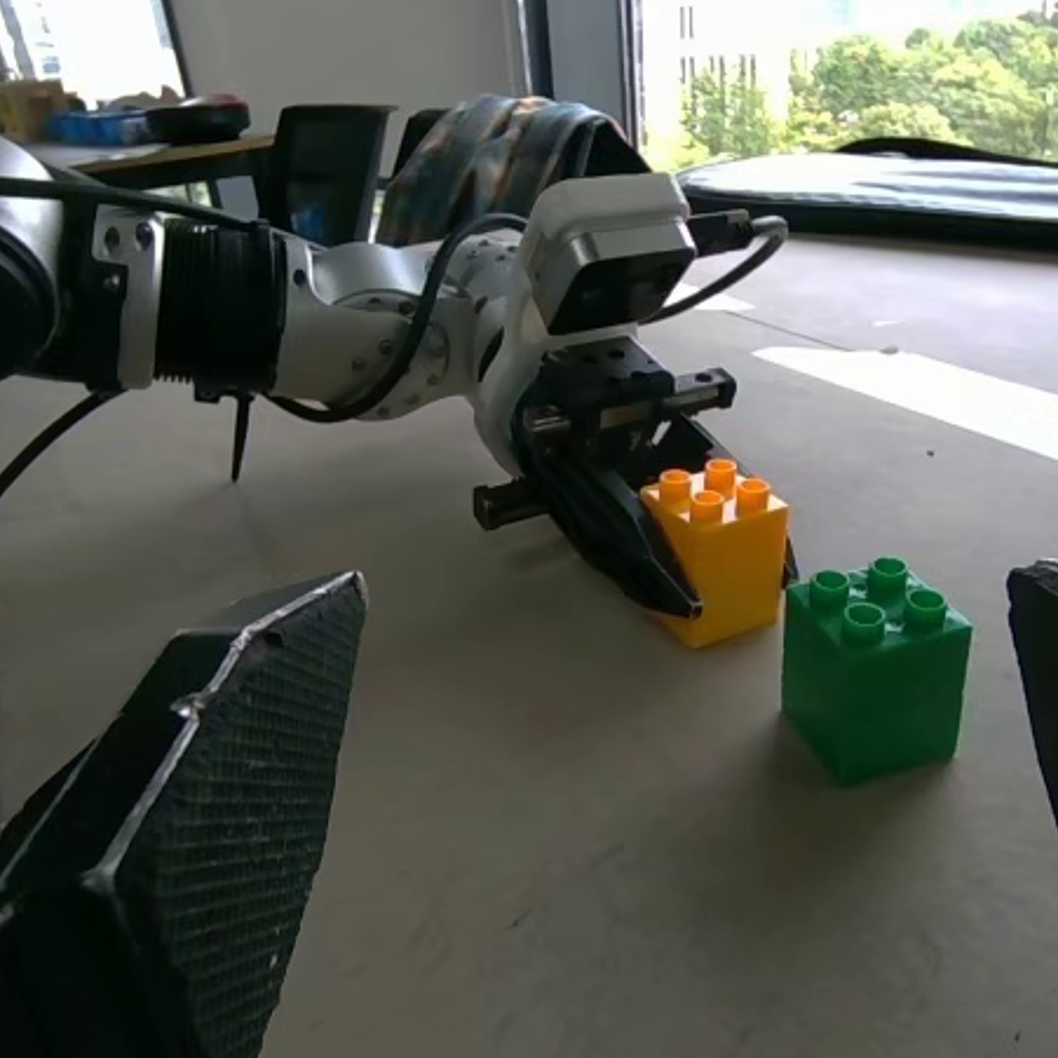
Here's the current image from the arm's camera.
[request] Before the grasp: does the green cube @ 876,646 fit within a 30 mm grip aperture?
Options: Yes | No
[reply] No
